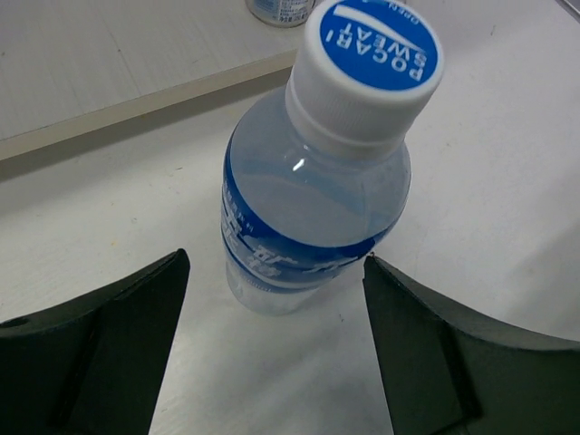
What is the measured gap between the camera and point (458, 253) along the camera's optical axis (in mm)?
290

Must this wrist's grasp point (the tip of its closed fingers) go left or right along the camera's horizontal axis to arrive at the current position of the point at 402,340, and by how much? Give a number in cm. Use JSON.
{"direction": "right", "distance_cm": 3.8}

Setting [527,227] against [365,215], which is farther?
[527,227]

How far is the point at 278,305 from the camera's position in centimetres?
20.9

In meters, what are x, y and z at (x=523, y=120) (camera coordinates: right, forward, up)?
(0.237, 0.355, 0.101)

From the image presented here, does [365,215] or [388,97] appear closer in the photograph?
[388,97]

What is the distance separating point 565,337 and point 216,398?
273 mm

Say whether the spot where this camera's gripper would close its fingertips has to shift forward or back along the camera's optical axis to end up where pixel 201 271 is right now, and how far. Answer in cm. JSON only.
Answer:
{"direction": "forward", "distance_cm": 10.4}

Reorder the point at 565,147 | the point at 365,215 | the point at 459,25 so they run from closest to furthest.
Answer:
1. the point at 365,215
2. the point at 565,147
3. the point at 459,25

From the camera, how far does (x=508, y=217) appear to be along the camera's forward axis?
310 millimetres

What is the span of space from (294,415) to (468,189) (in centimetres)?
23.5

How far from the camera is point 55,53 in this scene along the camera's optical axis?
0.725 feet

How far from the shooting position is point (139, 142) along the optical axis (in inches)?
11.07

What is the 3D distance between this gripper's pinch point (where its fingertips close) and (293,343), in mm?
119

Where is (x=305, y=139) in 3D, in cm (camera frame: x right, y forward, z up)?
(0.4, 8.3, 1.9)

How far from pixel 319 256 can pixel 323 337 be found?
162 millimetres

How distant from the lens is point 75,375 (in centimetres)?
7.2

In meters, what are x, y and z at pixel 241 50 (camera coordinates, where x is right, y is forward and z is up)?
(-0.033, 0.246, 0.118)

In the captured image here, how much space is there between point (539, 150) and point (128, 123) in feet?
1.25

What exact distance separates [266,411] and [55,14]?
0.29m

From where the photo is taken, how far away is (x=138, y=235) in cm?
25.6

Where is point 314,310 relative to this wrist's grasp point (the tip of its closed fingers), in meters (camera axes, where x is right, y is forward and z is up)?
(0.025, 0.107, -0.048)

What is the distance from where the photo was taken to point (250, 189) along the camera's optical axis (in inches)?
3.97

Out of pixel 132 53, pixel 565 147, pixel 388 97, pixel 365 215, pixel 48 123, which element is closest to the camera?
pixel 388 97

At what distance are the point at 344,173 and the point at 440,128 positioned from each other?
0.29 m

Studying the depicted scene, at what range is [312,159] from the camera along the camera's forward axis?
8.8 centimetres

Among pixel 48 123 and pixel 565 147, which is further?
pixel 565 147
